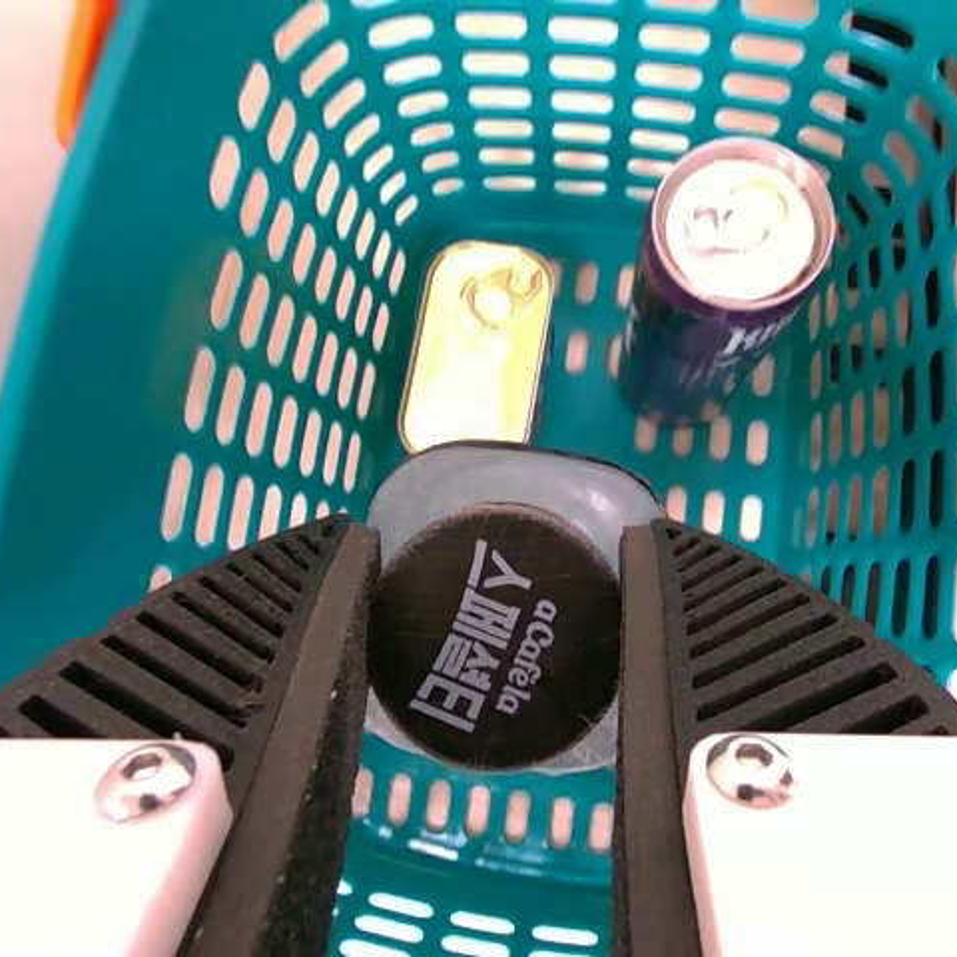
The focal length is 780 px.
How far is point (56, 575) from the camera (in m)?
0.185
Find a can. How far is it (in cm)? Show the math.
Pixel: (742, 220)
Edge pixels: (636, 263), (802, 299)
Size in pixels = sqrt((802 - 636)^2 + (299 - 263)^2) = 170 px
Physical size: about 5.1 cm
Depth = focal length * physical size / size in pixels = 780 * 5.1 / 170 = 23.4 cm
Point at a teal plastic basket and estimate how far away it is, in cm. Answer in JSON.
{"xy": [942, 447], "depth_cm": 24.1}
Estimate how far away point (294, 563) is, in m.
0.109
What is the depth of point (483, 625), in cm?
11.3
